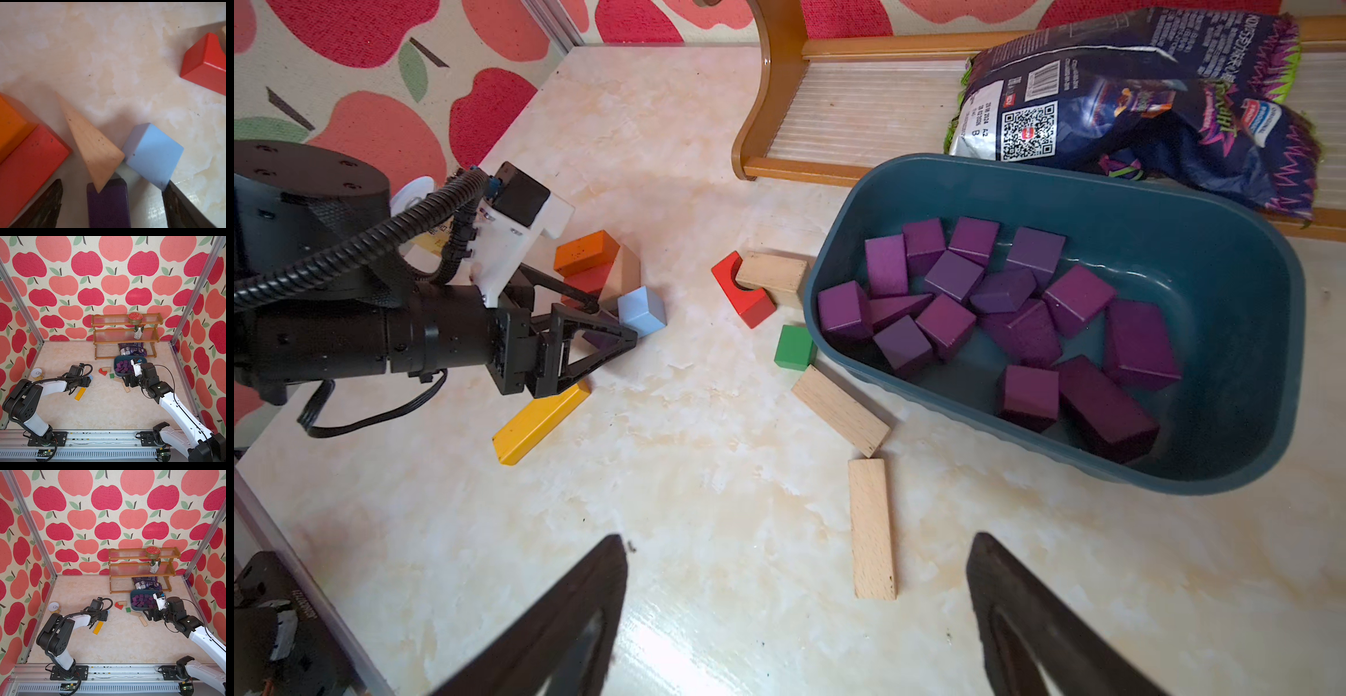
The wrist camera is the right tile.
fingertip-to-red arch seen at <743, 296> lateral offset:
45 millimetres left
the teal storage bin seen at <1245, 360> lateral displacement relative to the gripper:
237 millimetres right
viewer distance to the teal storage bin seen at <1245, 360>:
205 millimetres
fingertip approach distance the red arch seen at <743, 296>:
244 millimetres
